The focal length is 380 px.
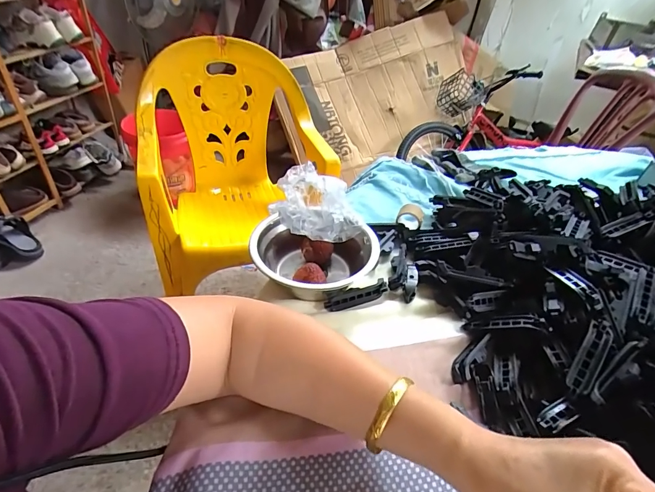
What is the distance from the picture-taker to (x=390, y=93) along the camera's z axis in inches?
79.99

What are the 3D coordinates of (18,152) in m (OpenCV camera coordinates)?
(-1.390, -0.419, 1.694)

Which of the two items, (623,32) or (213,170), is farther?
(623,32)

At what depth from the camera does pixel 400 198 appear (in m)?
0.581

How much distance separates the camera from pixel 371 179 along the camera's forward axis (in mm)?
610

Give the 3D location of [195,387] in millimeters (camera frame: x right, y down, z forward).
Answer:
(-101, 108, 287)

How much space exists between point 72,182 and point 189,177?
581 millimetres

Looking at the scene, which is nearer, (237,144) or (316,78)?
(237,144)

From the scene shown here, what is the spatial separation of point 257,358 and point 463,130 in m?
2.082

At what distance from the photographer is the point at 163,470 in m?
0.282

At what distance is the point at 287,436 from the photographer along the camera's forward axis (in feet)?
0.955

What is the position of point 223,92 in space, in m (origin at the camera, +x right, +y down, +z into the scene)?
(-0.367, -0.544, 1.332)

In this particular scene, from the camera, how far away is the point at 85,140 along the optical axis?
2089mm

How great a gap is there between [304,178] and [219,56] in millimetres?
1128

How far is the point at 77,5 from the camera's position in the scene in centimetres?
212.9

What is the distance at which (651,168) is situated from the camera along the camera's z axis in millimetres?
657

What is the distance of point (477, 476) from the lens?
20.4cm

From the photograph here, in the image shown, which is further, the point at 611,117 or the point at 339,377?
the point at 611,117

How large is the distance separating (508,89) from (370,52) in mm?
888

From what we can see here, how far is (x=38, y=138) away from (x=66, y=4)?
2.970 ft

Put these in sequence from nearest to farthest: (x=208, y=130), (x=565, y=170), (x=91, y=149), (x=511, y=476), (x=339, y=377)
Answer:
(x=511, y=476) → (x=339, y=377) → (x=565, y=170) → (x=208, y=130) → (x=91, y=149)

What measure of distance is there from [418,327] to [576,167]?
54.6 centimetres

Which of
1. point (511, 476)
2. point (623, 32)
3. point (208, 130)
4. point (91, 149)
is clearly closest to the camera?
point (511, 476)
